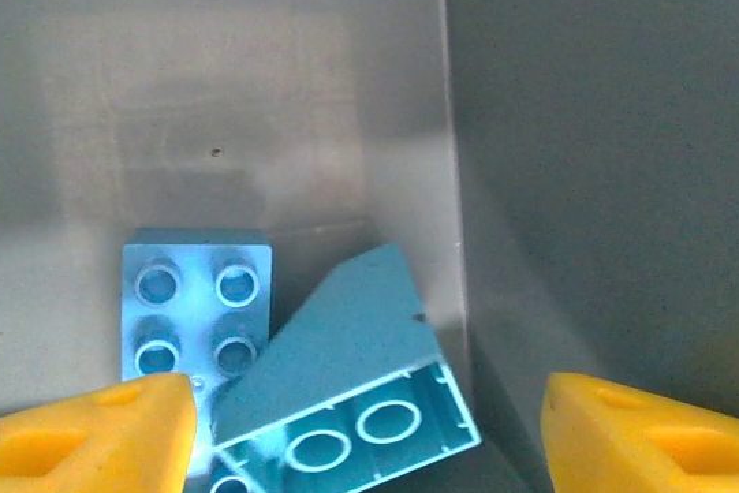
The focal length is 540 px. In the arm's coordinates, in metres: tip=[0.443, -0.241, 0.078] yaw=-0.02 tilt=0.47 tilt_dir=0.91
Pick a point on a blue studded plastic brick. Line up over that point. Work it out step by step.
Blue studded plastic brick: at (349, 404)
Going straight down, the gripper lands at: (350, 376)
Offset right in the picture ≈ 0.001 m
Offset up in the picture ≈ -0.009 m
Picture right, in the arm's axes = (cos(yaw), sin(yaw)) = (cos(-0.02), sin(-0.02)) = (1.000, -0.020)
Picture up, in the arm's axes = (-sin(yaw), cos(yaw)) = (0.020, 1.000)
Move = offset right · picture right + offset up · picture up = 0.001 · (1.000, -0.020) + (-0.009) · (0.020, 1.000) = (0.001, -0.009) m
Goal = tip + move = (0.443, -0.241) + (0.001, -0.009) = (0.444, -0.250) m
Distance to move = √(0.001² + (-0.009)²) = 0.009 m
Lined up to begin with (within 0.02 m)? 0.009 < 0.02, so yes
